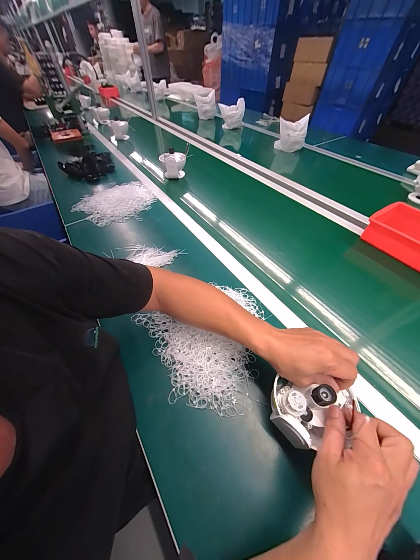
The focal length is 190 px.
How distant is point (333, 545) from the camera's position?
0.180m

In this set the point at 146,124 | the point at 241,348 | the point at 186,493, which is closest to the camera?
the point at 186,493

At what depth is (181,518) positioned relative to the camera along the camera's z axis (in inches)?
10.43

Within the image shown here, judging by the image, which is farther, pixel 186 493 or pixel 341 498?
pixel 186 493

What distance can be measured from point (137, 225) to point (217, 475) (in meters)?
0.671

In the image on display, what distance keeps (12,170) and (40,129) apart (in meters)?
0.312

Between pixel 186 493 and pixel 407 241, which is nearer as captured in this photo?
pixel 186 493

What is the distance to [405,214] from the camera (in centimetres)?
59.2

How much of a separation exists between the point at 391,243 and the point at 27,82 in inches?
105.61

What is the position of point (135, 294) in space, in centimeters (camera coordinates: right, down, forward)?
(-12.2, 2.3, 31.8)

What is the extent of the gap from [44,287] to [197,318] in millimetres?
211

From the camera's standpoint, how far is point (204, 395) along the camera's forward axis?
1.134ft

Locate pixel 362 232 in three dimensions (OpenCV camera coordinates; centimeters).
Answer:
(48.5, -15.0, 61.7)

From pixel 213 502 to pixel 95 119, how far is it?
205.5cm

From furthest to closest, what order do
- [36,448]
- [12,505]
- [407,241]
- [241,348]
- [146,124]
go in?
[146,124], [407,241], [241,348], [36,448], [12,505]

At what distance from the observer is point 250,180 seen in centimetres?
87.2

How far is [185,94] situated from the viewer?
1740 millimetres

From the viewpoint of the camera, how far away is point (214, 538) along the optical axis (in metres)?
0.249

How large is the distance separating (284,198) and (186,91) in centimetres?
168.5

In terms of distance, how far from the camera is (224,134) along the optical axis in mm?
1378

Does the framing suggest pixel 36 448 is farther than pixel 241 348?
No

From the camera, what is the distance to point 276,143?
1112mm

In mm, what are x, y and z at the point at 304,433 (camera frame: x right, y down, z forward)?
(122, 198, 251)
